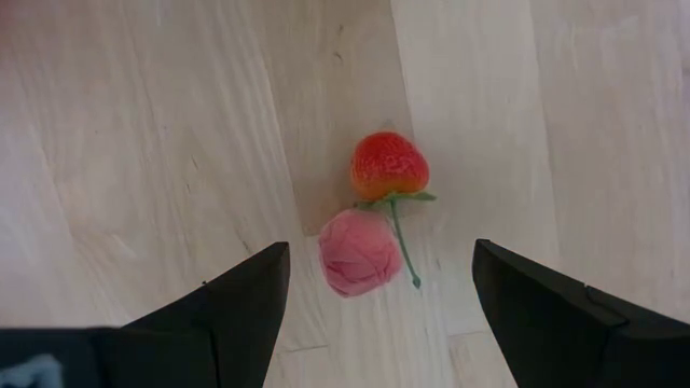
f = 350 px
To get the small pink round fruit at pixel <358, 243> to the red strawberry at pixel <389, 168>, which way does it have to go in the frame: down or up?
Answer:
up
how far and which way, in camera directions (left/right, up/down, forward/back), is the small pink round fruit at pixel <358, 243> from the thin green stem at pixel <394, 205>? (Unit: cm) Positive means right and up and forward.
Answer:
-1.3, -1.2, -1.3
